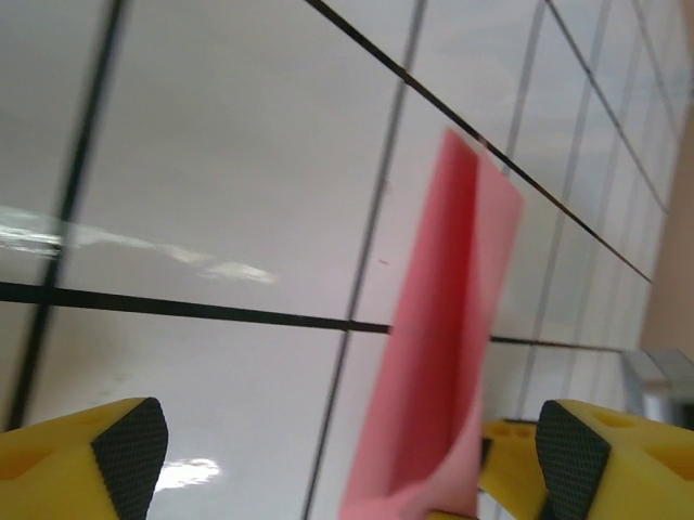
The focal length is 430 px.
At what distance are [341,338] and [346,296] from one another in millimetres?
16

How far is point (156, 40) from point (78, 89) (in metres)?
0.02

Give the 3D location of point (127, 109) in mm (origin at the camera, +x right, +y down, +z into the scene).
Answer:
(-51, -36, 100)

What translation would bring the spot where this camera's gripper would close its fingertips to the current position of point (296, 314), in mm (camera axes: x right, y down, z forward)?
(-18, -16, 52)

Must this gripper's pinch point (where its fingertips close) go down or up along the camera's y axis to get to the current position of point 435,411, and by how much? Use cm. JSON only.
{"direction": "down", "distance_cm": 4.3}

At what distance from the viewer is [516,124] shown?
0.24m

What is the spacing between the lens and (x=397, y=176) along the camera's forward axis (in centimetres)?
17.3

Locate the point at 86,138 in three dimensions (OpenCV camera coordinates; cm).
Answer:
(-5.8, -2.8, 9.5)

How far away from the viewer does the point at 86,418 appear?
80 mm

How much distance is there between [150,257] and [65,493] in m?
0.06

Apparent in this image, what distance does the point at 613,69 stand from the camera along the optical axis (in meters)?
0.35

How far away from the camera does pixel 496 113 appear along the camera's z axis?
0.22m

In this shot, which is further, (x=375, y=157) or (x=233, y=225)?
(x=375, y=157)

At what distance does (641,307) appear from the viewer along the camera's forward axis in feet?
1.88

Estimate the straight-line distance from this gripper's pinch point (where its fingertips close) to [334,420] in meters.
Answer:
0.08

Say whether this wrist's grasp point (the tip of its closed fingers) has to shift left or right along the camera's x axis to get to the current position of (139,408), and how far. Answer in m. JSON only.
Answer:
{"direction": "left", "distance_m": 0.042}

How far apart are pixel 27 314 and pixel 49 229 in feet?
0.06

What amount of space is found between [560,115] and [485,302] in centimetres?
14.2

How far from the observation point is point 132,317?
108 mm

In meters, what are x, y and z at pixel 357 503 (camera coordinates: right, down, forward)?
(0.005, 0.104, 0.185)

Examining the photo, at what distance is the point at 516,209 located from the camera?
255 mm

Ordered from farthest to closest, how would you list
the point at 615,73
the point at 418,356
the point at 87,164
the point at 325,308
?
1. the point at 615,73
2. the point at 418,356
3. the point at 325,308
4. the point at 87,164

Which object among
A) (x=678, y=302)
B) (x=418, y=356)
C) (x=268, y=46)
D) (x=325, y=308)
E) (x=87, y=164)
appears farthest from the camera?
(x=678, y=302)

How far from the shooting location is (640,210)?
1.619 ft

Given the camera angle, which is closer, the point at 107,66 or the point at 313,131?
the point at 107,66

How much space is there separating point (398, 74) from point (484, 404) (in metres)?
0.20

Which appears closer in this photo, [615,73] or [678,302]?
[615,73]
